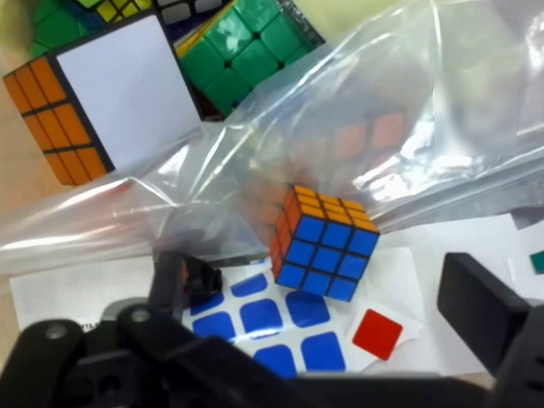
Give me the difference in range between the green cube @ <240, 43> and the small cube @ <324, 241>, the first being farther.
approx. 60 mm

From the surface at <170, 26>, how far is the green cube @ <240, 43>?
approx. 67 mm

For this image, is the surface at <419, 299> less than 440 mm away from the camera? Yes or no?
yes

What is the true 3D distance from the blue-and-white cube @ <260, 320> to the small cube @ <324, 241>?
approx. 41 mm

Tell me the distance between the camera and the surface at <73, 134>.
approx. 184 mm

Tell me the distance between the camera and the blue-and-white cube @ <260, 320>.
approx. 182 mm

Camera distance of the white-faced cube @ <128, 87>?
approx. 188 mm

